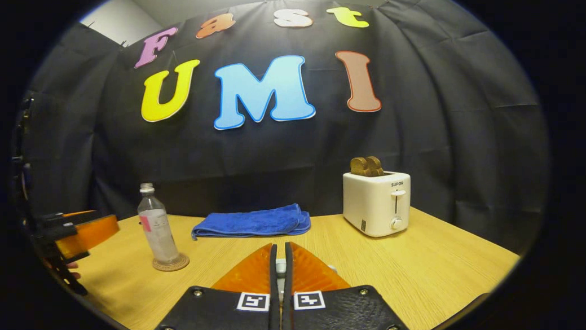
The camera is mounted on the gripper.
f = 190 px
Input: Nearer to camera: the lid located at [281, 267], or the surface at [130, 207]?
Output: lid located at [281, 267]
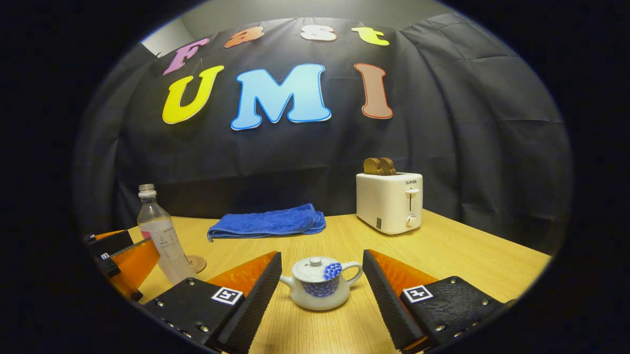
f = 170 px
Input: Nearer to camera: the white toaster located at [390, 201], or the small round coaster located at [197, 263]?
Output: small round coaster
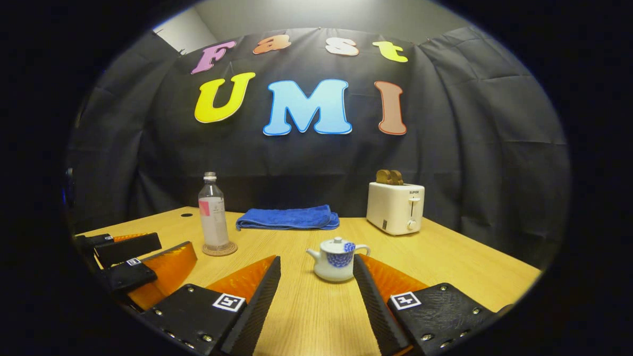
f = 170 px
Input: Nearer to camera: the coaster located at [219, 249], or the white toaster located at [395, 207]?
Output: coaster
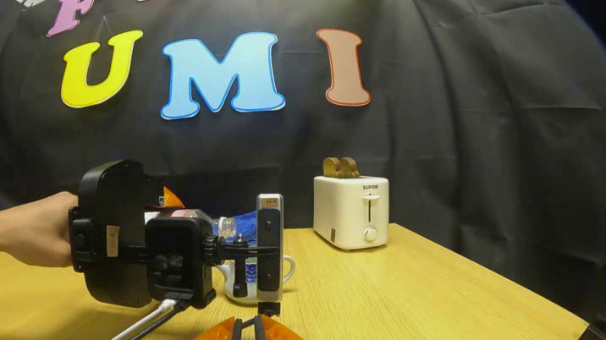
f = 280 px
Input: Nearer to camera: the surface at [300, 44], or the white toaster located at [351, 212]?
Output: white toaster located at [351, 212]
